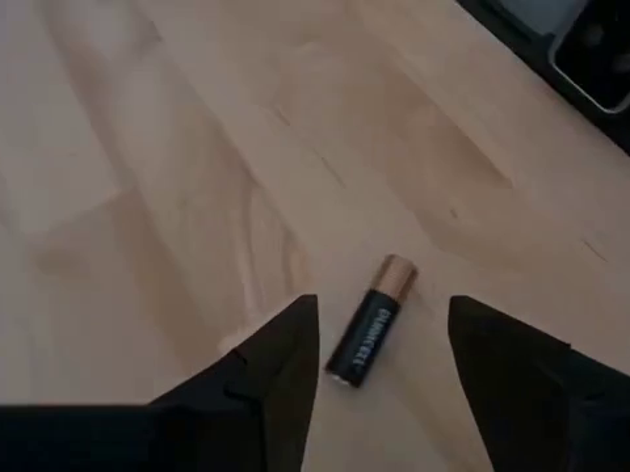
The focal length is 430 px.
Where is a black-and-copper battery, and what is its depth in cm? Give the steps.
Location: (369, 336)
Endpoints: (340, 380), (407, 260)
Span in pixels = √((407 − 340)² + (380 − 260)²) = 137 px
Physical span ≈ 5.1 cm
Distance from the camera = focal length × physical span / span in pixels = 430 × 5.1 / 137 = 16.0 cm
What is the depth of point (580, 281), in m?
0.17
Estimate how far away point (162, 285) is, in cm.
16.2
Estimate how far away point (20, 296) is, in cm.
15.9
